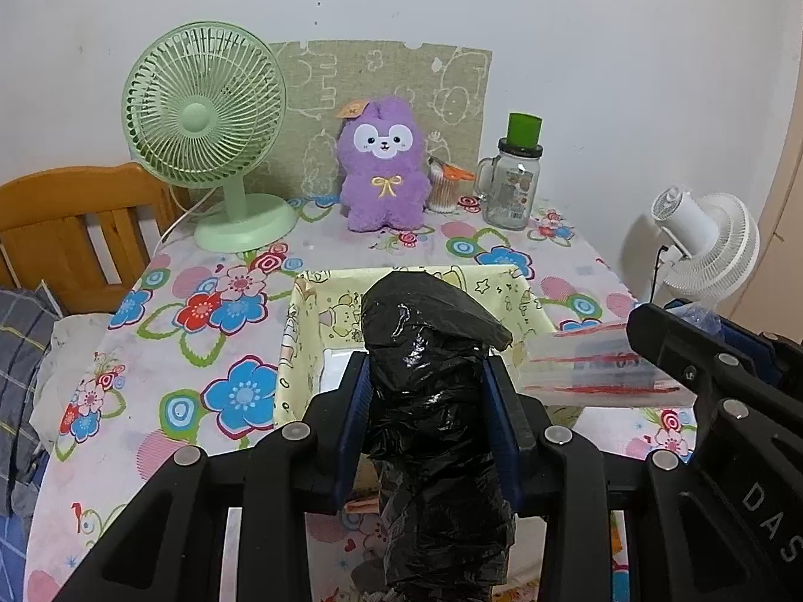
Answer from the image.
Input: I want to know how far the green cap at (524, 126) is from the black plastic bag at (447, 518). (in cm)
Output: 53.1
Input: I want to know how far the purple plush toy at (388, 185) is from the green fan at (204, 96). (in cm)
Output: 28.9
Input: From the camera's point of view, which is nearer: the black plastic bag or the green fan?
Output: black plastic bag
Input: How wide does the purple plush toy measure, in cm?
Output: 12.2
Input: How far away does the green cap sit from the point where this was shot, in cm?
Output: 51.2
